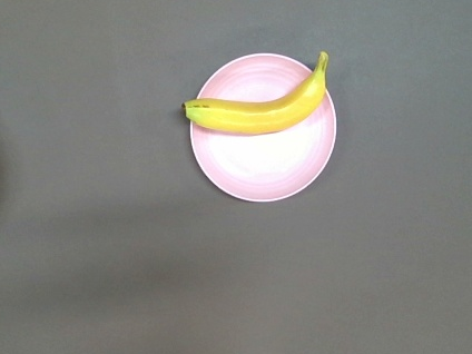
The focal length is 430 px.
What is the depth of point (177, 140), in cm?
61.1
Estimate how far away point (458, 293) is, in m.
0.653
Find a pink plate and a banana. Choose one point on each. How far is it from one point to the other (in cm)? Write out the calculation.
Pink plate: at (272, 166), depth ≈ 61.2 cm
Banana: at (219, 115), depth ≈ 55.1 cm
Gap across the image ≈ 9.5 cm
Depth gap = 61.2 - 55.1 = 6.1 cm
Straight-line distance = √(gap across the image² + depth gap²) = √(9.5² + 6.1²) = 11.3 cm
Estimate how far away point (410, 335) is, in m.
0.669
